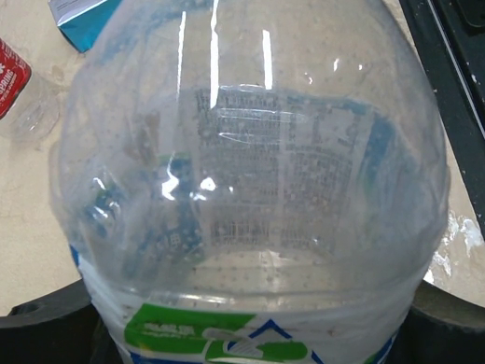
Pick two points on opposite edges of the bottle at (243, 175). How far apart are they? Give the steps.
True size ≈ 33.6 cm
Edges: (52, 175), (448, 175)
Apparent size = 448 - 52 = 396 px
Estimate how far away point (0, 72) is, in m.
0.31
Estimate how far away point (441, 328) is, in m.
0.06
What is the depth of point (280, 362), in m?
0.06
